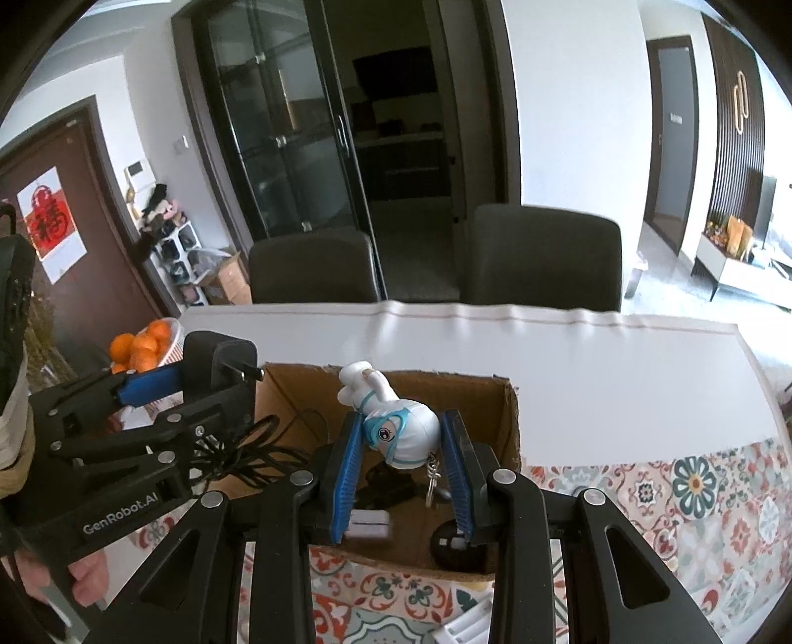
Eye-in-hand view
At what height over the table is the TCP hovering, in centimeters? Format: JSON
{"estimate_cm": 22.6}

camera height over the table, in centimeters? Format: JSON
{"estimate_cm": 34.0}

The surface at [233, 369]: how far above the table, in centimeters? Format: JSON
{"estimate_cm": 25.2}

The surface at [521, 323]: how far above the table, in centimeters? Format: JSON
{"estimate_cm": 0.0}

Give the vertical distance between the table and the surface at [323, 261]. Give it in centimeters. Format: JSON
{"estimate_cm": 6.0}

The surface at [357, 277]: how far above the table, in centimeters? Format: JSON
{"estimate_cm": 3.0}

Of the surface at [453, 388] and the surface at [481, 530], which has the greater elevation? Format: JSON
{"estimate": "surface at [481, 530]"}

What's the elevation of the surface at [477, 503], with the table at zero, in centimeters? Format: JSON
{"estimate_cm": 26.1}

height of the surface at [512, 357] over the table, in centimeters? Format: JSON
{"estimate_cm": 0.0}

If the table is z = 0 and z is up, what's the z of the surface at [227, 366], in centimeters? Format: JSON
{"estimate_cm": 25.5}

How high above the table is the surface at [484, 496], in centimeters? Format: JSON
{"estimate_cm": 26.0}

